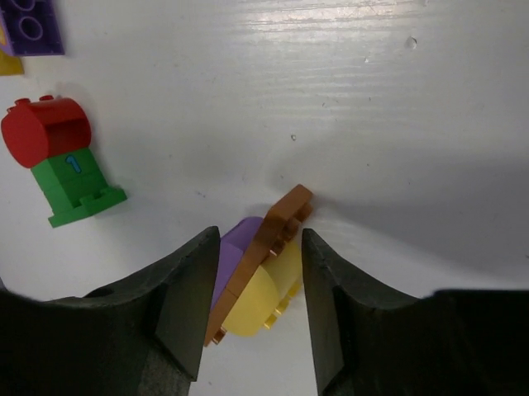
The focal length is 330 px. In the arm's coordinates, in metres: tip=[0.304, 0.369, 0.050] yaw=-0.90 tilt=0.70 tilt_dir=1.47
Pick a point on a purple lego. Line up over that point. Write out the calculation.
Purple lego: at (28, 21)
Where the gripper would land: (264, 232)
Gap right in the image ≈ -0.170 m
Gap up in the image ≈ 0.098 m
Image right, in the arm's axes = (cos(yaw), sin(yaw)) = (cos(-0.90), sin(-0.90)) = (0.622, -0.783)
Image up, in the arm's axes = (-sin(yaw), cos(yaw)) = (0.783, 0.622)
Move = gap right * image right + gap up * image up = -0.170 * (0.622, -0.783) + 0.098 * (0.783, 0.622) = (-0.029, 0.194) m
New position = tip + move = (0.304, 0.369) + (-0.029, 0.194) = (0.275, 0.563) m
Length of the move = sqrt((-0.029)^2 + 0.194^2) = 0.196 m
Lined up before the move (within 0.02 m)? 0.196 >= 0.02, so no
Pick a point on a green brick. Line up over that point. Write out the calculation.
Green brick: at (59, 169)
Where the gripper would land: (264, 232)
Gap right in the image ≈ -0.166 m
Gap up in the image ≈ 0.005 m
Image right, in the arm's axes = (cos(yaw), sin(yaw)) = (cos(-0.90), sin(-0.90)) = (0.622, -0.783)
Image up, in the arm's axes = (-sin(yaw), cos(yaw)) = (0.783, 0.622)
Move = gap right * image right + gap up * image up = -0.166 * (0.622, -0.783) + 0.005 * (0.783, 0.622) = (-0.099, 0.133) m
New position = tip + move = (0.304, 0.369) + (-0.099, 0.133) = (0.205, 0.502) m
Length of the move = sqrt((-0.099)^2 + 0.133^2) = 0.166 m
Lined up before the move (within 0.02 m)? 0.166 >= 0.02, so no
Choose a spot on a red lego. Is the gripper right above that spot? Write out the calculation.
Red lego: at (50, 127)
Where the gripper would land: (264, 232)
Gap right in the image ≈ -0.162 m
Gap up in the image ≈ 0.035 m
Image right, in the arm's axes = (cos(yaw), sin(yaw)) = (cos(-0.90), sin(-0.90)) = (0.622, -0.783)
Image up, in the arm's axes = (-sin(yaw), cos(yaw)) = (0.783, 0.622)
Move = gap right * image right + gap up * image up = -0.162 * (0.622, -0.783) + 0.035 * (0.783, 0.622) = (-0.073, 0.149) m
New position = tip + move = (0.304, 0.369) + (-0.073, 0.149) = (0.231, 0.518) m
Length of the move = sqrt((-0.073)^2 + 0.149^2) = 0.166 m
Lined up (within 0.02 m)? 0.166 >= 0.02, so no
